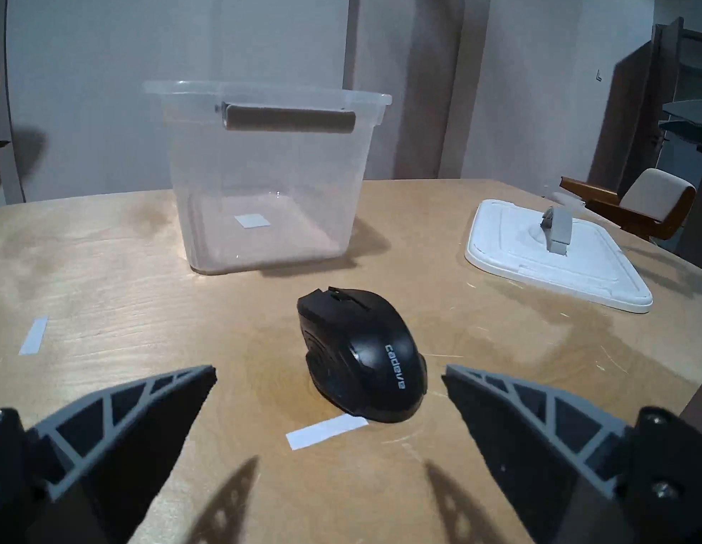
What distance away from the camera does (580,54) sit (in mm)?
2305

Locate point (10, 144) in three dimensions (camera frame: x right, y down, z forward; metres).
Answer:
(-1.252, -0.474, 1.010)

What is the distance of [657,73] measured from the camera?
2669 mm

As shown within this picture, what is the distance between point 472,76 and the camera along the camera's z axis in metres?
1.741

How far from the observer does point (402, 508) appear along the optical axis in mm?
148

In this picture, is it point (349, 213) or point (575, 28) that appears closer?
point (349, 213)

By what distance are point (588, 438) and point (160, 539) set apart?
15.8cm

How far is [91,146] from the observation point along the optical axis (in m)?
1.193

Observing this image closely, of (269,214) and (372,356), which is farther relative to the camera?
(269,214)

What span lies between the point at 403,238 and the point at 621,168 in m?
4.049

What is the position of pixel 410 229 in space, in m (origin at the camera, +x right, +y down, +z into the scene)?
(0.081, -0.057, 0.466)

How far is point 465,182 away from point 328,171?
564 mm

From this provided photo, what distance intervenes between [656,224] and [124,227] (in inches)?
99.42

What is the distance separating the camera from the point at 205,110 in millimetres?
232

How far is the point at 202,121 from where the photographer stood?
236mm

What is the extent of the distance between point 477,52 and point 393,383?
2.013 meters

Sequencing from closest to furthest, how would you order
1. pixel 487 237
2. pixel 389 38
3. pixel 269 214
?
pixel 269 214, pixel 487 237, pixel 389 38

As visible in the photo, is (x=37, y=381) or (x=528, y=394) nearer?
(x=528, y=394)

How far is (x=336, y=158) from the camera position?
0.303m

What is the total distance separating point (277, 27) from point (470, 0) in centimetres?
113.1

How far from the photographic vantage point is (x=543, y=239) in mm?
449

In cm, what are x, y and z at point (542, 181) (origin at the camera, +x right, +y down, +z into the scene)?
(133.7, -62.7, 233.5)

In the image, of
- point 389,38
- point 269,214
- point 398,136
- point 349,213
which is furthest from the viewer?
point 398,136
